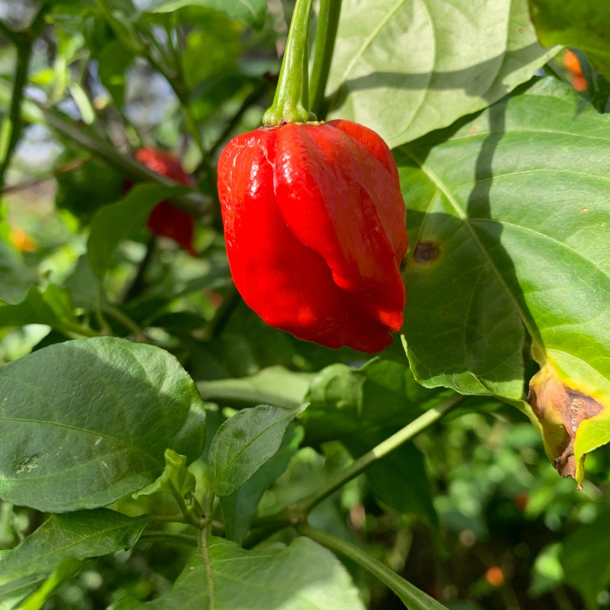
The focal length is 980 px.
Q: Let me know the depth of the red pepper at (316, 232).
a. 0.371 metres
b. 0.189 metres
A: b. 0.189 metres
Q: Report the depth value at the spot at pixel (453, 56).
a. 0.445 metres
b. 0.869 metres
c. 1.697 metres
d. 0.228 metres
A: d. 0.228 metres
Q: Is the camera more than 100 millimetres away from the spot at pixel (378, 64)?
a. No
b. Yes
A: b. Yes
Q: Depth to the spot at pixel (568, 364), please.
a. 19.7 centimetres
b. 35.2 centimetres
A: a. 19.7 centimetres
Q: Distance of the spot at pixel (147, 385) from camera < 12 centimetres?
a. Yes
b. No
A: b. No
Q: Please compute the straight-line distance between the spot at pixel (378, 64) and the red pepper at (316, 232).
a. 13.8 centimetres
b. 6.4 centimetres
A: b. 6.4 centimetres
